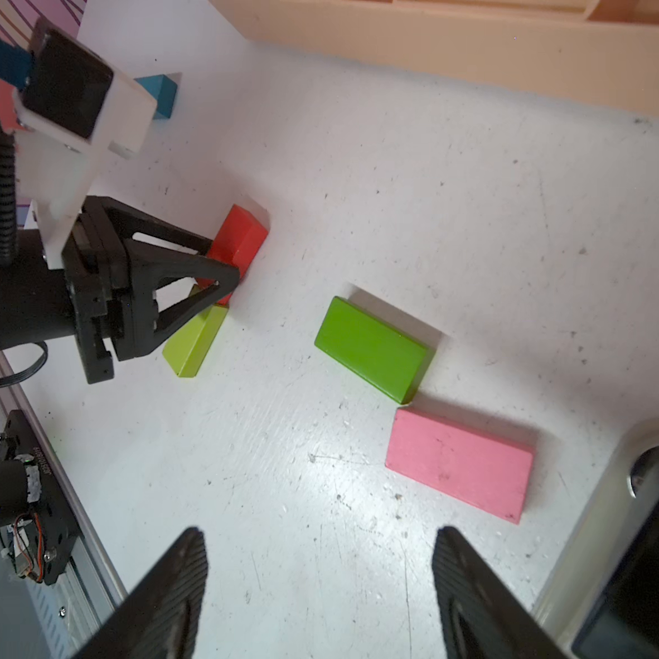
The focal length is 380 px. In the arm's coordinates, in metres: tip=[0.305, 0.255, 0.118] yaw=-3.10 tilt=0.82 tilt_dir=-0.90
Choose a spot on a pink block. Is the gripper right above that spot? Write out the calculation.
Pink block: at (460, 463)
Where the gripper would land: (434, 482)
Error right in the picture: about 0.011 m
Error up in the picture: about 0.010 m
Picture right, in the arm's axes = (cos(yaw), sin(yaw)) = (cos(-3.10), sin(-3.10)) = (-0.999, -0.042)
Picture up, in the arm's axes = (-sin(yaw), cos(yaw)) = (0.042, -0.999)
Move = error right * picture right + error up * picture up = 0.011 * (-0.999, -0.042) + 0.010 * (0.042, -0.999) = (-0.011, -0.010) m
New position = tip + move = (0.305, 0.255) + (-0.011, -0.010) = (0.294, 0.245) m
Length of the move = sqrt((-0.011)^2 + (-0.010)^2) = 0.015 m
Lined up (within 0.02 m)? 0.015 < 0.02, so yes
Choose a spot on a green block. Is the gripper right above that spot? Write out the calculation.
Green block: at (370, 347)
Where the gripper would land: (434, 482)
Error right in the picture: about -0.031 m
Error up in the picture: about 0.060 m
Picture right, in the arm's axes = (cos(yaw), sin(yaw)) = (cos(-3.10), sin(-3.10)) = (-0.999, -0.042)
Picture up, in the arm's axes = (-sin(yaw), cos(yaw)) = (0.042, -0.999)
Move = error right * picture right + error up * picture up = -0.031 * (-0.999, -0.042) + 0.060 * (0.042, -0.999) = (0.033, -0.059) m
New position = tip + move = (0.305, 0.255) + (0.033, -0.059) = (0.338, 0.196) m
Length of the move = sqrt(0.033^2 + (-0.059)^2) = 0.068 m
Lined up (within 0.02 m)? 0.068 >= 0.02, so no
